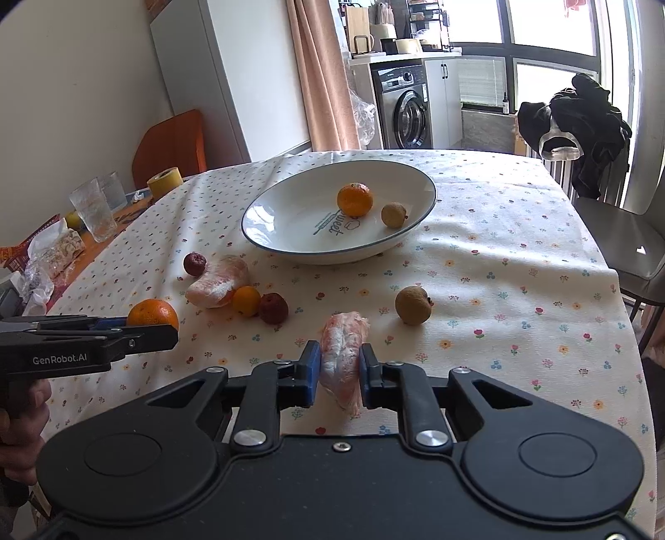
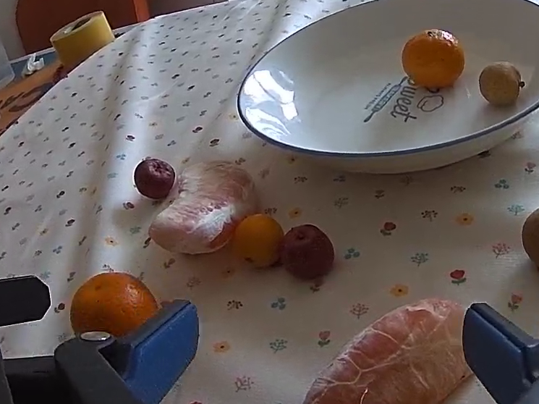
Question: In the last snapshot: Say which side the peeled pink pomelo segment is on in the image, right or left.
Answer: right

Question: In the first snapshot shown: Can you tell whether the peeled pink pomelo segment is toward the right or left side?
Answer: left

